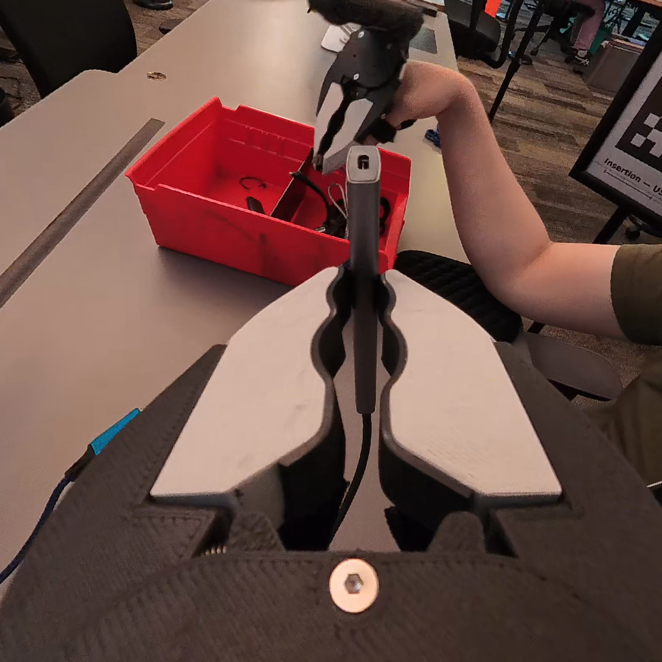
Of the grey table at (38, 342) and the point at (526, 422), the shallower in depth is the point at (526, 422).
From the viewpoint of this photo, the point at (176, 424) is 80 mm away.
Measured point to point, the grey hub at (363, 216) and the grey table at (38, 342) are 418 mm apart.
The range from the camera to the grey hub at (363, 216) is 109 mm.
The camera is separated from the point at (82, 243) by 496 mm.
